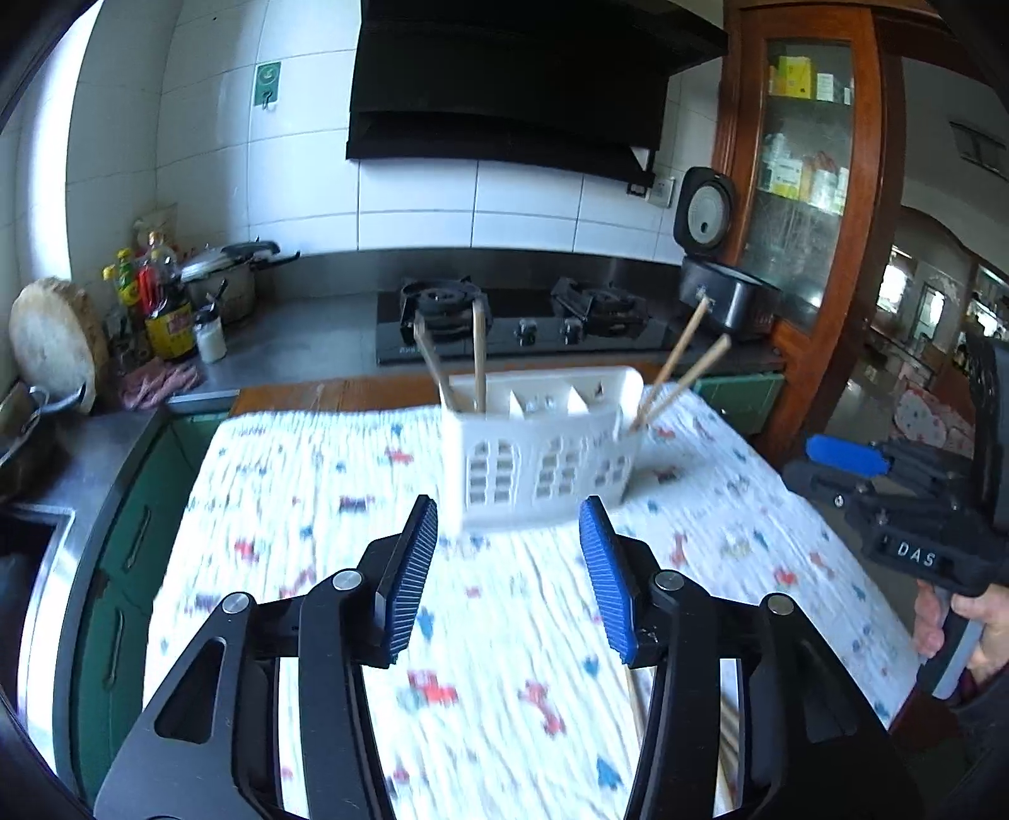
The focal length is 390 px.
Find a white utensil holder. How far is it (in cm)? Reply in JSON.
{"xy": [552, 442], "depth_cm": 32.3}
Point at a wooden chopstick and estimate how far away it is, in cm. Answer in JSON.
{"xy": [646, 405], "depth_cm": 35.0}
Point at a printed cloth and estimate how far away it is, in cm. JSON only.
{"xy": [502, 713], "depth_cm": 22.2}
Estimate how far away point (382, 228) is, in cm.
96.2
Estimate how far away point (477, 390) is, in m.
0.27
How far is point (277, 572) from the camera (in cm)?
29.6
